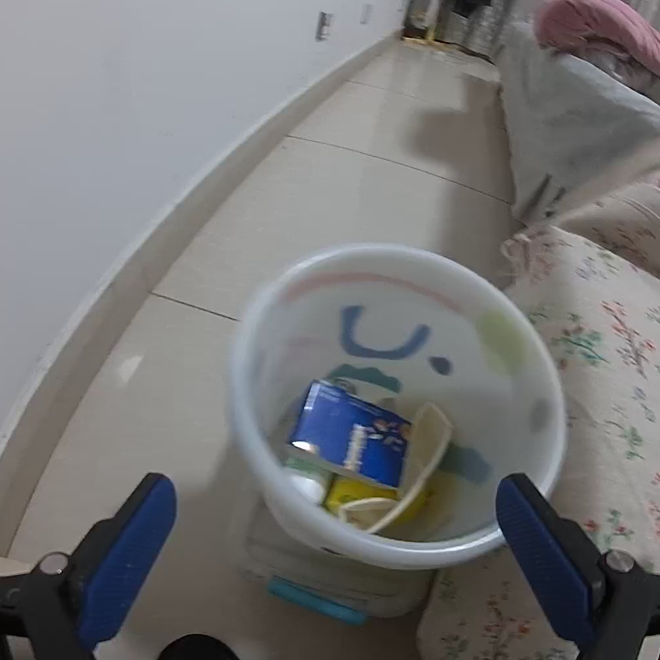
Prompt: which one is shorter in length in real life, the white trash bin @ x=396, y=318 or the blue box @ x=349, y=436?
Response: The blue box

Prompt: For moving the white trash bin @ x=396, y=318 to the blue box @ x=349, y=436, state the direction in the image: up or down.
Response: Down

